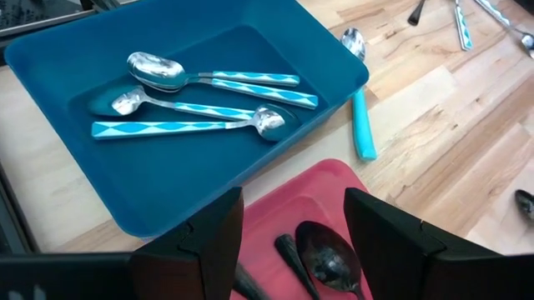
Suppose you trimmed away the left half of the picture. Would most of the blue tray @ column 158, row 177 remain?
No
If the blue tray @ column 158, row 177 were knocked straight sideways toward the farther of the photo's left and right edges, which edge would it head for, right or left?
Right
